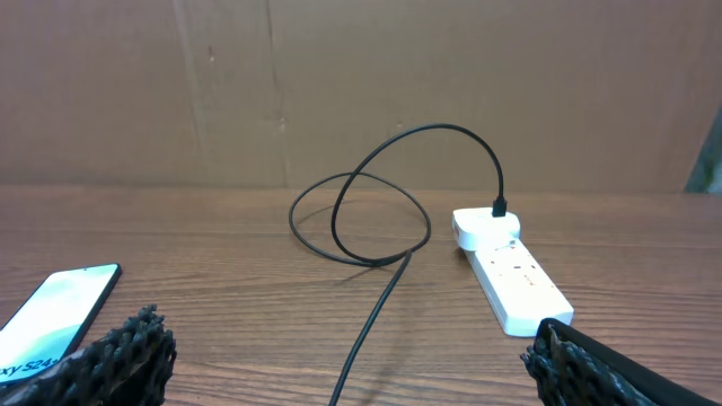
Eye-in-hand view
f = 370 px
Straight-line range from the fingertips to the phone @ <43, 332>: 0.387m.
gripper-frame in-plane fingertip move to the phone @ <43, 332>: 0.292m to the left, then 0.178m down.
